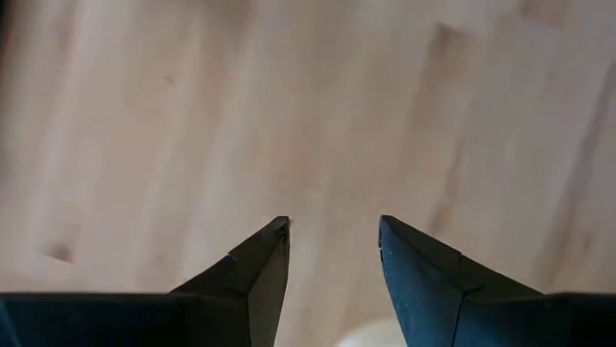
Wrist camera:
distance camera to the spot at pixel (546, 159) (centimetres): 23.4
the spot at pixel (460, 196) ↔ the spot at pixel (190, 71) distance (centimetres): 22.8
spatial distance the spot at pixel (546, 159) to the spot at pixel (338, 214) (centimetres): 16.3
the spot at pixel (142, 221) / the spot at pixel (4, 179) distance (centimetres): 11.8
the spot at pixel (460, 196) depth (from camera) (centimetres): 23.8
the spot at pixel (338, 214) distance from lens (centimetres): 24.2
